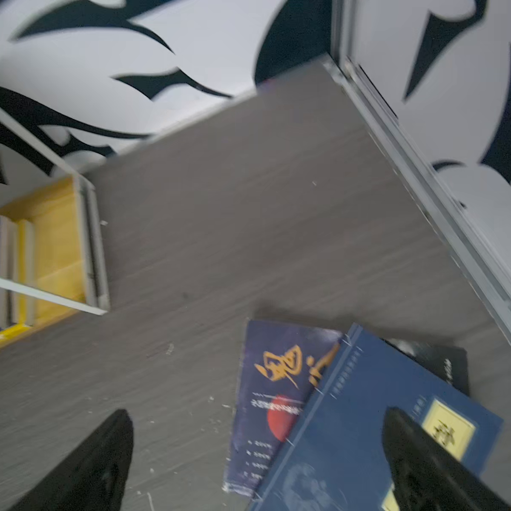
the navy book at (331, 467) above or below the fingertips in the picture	below
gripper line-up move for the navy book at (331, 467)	right: 6.4 centimetres, then down: 17.2 centimetres
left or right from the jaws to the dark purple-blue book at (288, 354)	right
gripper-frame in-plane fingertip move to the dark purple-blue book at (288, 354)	right: 3.3 centimetres, then down: 12.6 centimetres
